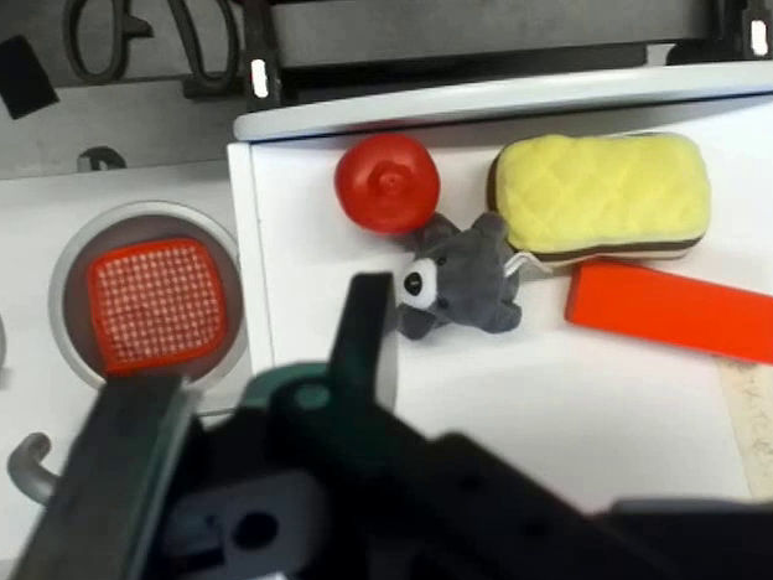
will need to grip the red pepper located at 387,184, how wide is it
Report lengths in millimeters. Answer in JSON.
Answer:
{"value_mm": 39}
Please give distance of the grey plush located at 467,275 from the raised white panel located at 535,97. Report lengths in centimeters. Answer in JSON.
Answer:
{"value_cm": 7}
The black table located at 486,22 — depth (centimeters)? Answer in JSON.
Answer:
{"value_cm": 52}
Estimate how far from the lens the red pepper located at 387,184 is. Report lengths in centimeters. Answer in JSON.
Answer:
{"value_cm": 33}
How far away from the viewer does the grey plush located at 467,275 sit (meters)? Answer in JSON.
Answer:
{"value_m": 0.33}
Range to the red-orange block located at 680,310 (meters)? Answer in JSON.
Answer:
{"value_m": 0.38}
